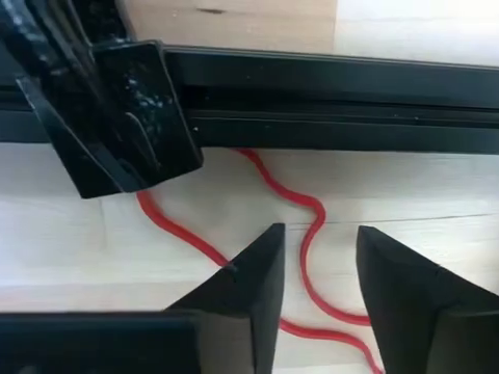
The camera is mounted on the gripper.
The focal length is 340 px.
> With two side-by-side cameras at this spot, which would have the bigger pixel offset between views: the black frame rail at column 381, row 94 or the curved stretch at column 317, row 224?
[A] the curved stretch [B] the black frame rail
[B]
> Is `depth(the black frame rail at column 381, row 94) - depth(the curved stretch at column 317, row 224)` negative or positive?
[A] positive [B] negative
[B]
